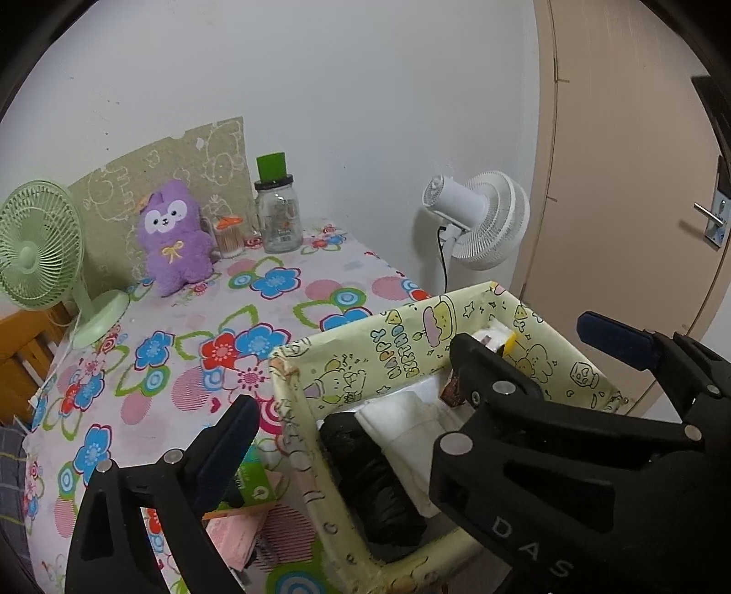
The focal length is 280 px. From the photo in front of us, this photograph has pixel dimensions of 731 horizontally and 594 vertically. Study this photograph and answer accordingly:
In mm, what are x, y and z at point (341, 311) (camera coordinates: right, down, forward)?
(-34, -10, 360)

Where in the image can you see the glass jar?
(277, 219)

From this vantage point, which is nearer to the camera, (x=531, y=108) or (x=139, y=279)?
(x=139, y=279)

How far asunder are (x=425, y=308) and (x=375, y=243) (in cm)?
60.8

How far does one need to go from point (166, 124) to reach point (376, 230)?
60.6cm

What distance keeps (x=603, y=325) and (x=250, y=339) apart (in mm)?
345

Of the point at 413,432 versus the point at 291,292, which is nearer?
the point at 413,432

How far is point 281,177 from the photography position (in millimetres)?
429

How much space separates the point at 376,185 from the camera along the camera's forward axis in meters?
0.677

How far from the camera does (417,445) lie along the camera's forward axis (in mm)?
160

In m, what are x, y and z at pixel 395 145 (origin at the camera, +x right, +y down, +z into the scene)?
(0.069, -0.451, 0.631)

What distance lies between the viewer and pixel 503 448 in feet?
0.182

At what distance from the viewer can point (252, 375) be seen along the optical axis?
0.280 meters

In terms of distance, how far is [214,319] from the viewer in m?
0.356

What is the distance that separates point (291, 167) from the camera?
1.788 feet

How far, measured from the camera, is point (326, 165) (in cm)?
58.1

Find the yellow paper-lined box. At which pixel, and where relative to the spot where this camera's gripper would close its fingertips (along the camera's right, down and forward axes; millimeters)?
[411, 347], offset (34, -13, 88)

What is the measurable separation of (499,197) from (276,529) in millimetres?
753

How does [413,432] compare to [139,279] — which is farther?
[139,279]
